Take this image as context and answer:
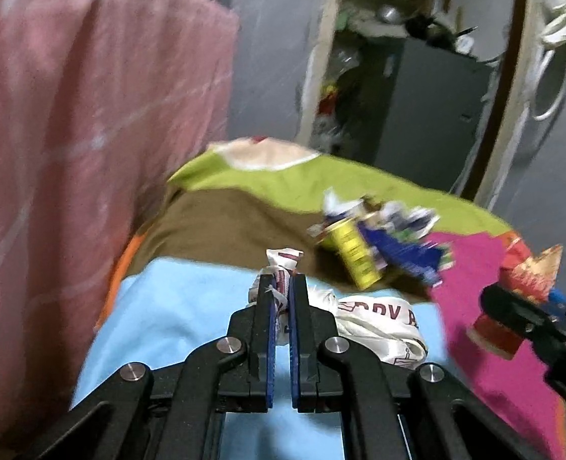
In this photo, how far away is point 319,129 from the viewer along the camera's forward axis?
66.59 inches

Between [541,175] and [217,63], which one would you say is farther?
[541,175]

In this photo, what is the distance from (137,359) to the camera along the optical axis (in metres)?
0.147

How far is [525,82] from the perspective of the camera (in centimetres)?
70.5

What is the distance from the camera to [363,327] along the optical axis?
0.410 feet

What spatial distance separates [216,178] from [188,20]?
193 millimetres

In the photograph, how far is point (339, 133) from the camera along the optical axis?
5.590ft

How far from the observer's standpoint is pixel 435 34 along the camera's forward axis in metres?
1.106

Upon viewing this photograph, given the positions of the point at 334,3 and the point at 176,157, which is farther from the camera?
the point at 334,3

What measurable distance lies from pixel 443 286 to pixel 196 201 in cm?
23.4

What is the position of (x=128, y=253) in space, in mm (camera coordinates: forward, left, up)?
(234, 128, -22)

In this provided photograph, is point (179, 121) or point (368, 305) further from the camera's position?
point (179, 121)

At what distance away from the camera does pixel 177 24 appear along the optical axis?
25.8 centimetres

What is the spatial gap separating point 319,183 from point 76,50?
32.2 centimetres

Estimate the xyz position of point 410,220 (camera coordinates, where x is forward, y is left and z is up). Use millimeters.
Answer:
(286, -126, 7)

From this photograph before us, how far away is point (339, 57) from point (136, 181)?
1.820 m

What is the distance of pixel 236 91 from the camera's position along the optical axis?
763mm

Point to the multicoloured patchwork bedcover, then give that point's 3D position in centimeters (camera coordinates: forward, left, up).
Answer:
[176,319], at (17.3, 6.4, -5.5)
